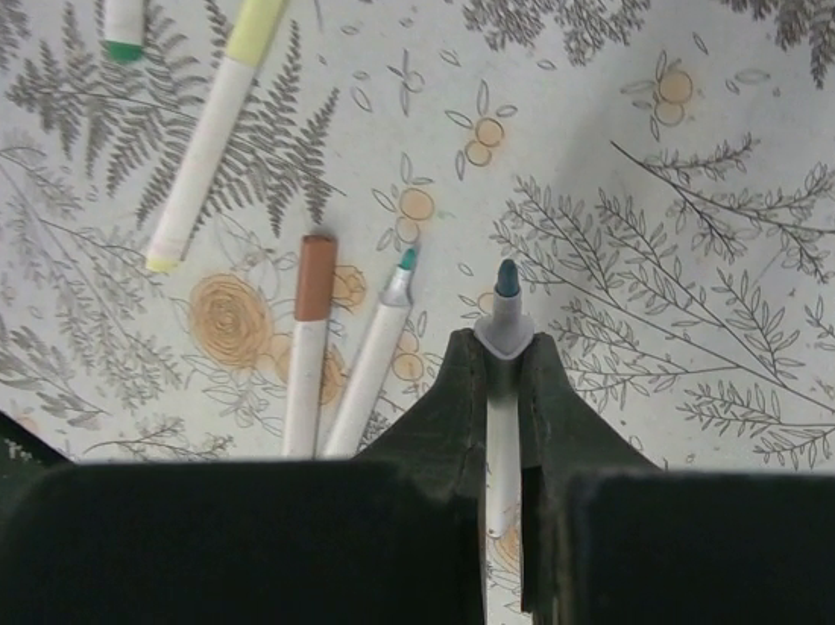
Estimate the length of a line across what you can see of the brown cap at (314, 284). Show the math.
Actual size ~ 3.2 cm
Opposite edges: (311, 320), (320, 235)
Size in the image = sqrt((320 - 311)**2 + (320 - 235)**2) = 85 px
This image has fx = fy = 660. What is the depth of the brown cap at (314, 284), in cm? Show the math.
Depth = focal length * actual size / size in the image = 660 * 3.2 / 85 = 24.8 cm
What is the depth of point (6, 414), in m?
0.320
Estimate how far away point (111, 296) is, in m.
0.281
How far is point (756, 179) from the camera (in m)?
0.197
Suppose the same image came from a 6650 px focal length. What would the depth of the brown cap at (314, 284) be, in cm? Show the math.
Depth = focal length * actual size / size in the image = 6650 * 3.2 / 85 = 250.4 cm
